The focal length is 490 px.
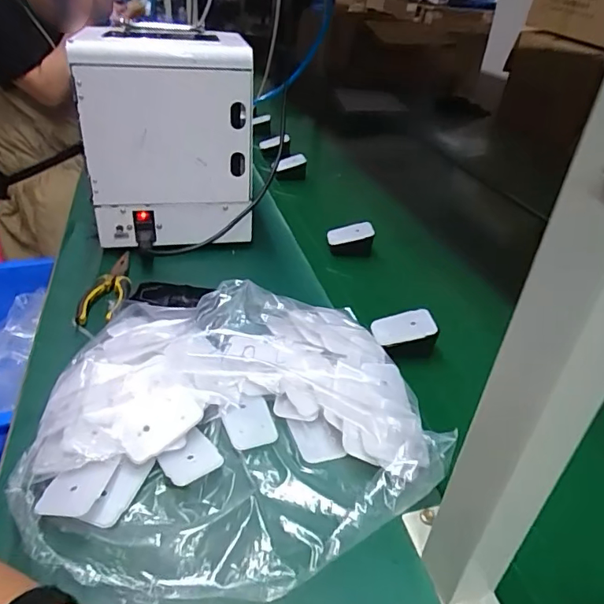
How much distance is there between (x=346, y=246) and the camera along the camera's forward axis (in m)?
0.74

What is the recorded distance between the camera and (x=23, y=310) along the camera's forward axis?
0.76m

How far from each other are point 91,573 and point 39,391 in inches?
7.85

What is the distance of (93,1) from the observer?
1132 millimetres

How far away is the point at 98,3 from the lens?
114.5cm

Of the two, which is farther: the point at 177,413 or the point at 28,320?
the point at 28,320

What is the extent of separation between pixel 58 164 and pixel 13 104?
0.17 m

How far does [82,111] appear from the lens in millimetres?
567

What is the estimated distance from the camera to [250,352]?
0.45 meters

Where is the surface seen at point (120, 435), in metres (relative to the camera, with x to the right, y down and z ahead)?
(-0.148, 0.108, 0.402)

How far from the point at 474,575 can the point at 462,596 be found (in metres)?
0.02

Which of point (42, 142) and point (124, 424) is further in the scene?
point (42, 142)

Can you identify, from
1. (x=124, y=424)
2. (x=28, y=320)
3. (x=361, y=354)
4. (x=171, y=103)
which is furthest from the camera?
(x=28, y=320)

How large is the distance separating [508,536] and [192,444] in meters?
0.25

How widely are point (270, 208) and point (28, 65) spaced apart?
796mm

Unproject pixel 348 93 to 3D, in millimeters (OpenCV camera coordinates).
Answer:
(166, -750, 1721)

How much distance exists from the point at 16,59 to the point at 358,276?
1.02 metres

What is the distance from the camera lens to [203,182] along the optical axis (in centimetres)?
65.0

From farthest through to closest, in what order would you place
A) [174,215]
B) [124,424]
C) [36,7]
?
[36,7], [174,215], [124,424]

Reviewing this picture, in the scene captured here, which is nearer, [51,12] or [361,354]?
[361,354]

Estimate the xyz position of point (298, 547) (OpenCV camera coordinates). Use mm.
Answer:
(-3, 179, 370)

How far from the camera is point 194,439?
42.8cm

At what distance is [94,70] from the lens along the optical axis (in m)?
0.54
